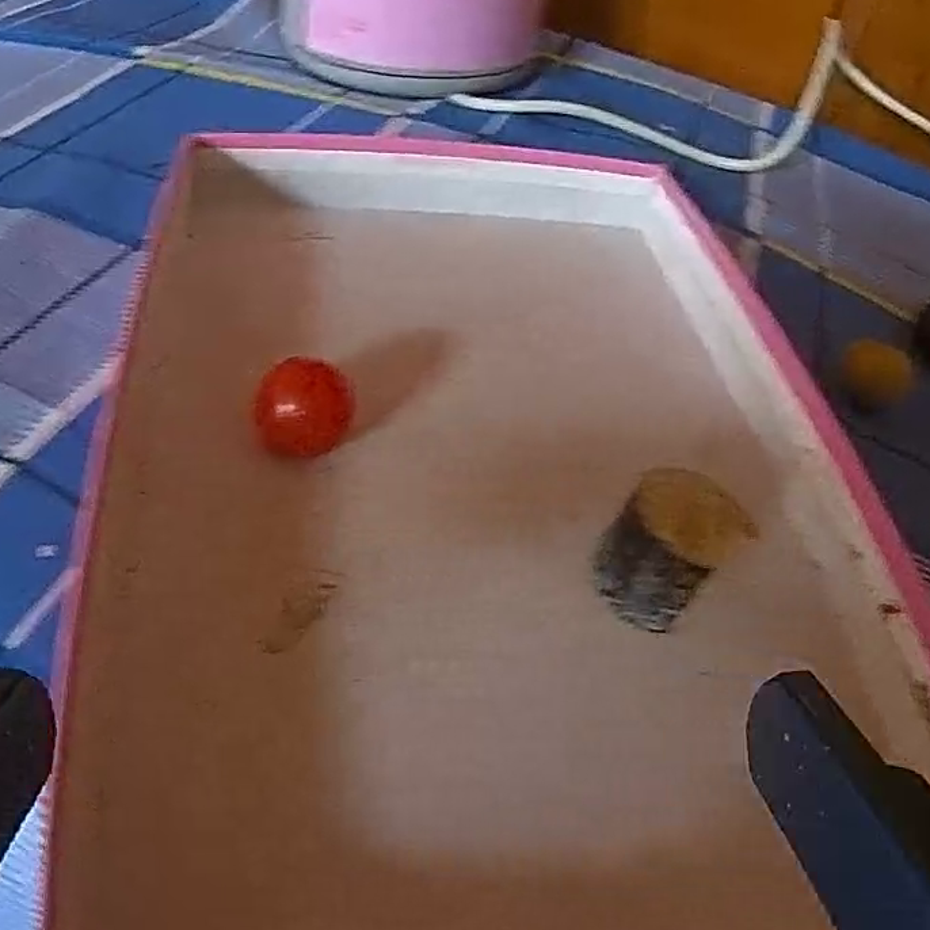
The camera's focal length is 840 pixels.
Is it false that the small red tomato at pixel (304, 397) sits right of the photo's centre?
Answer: yes
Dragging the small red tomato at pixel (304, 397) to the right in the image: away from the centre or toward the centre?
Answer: toward the centre
